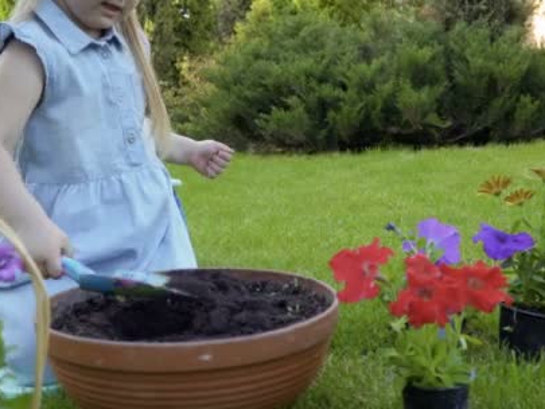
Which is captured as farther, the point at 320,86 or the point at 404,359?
the point at 320,86

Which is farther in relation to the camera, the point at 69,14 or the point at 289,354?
the point at 69,14

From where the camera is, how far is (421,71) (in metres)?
7.07

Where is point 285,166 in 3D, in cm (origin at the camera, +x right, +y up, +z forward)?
(11, 31, 623)

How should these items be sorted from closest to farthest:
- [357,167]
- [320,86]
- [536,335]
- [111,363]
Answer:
[111,363], [536,335], [357,167], [320,86]

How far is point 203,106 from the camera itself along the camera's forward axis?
856 centimetres

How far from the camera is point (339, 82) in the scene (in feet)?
23.9

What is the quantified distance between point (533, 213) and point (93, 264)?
253 centimetres

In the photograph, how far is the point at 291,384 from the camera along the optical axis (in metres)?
1.50

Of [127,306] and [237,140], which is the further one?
[237,140]

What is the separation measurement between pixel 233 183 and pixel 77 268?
4097mm

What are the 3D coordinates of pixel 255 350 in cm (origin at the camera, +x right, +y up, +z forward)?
(-3, -26, 138)

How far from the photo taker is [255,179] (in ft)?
18.6

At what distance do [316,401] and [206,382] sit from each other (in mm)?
426

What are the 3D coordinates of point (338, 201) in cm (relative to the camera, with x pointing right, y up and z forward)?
(39, 2, 461)

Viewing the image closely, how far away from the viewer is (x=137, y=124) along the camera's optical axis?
7.19ft

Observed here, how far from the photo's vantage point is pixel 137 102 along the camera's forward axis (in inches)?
88.8

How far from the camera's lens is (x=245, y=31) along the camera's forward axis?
991 cm

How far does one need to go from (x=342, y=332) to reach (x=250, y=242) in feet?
4.97

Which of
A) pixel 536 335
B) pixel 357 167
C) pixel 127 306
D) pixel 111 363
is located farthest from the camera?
pixel 357 167

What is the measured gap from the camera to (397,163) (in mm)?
5693

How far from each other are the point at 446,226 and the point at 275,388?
555 mm

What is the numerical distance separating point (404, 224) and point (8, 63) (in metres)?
2.40
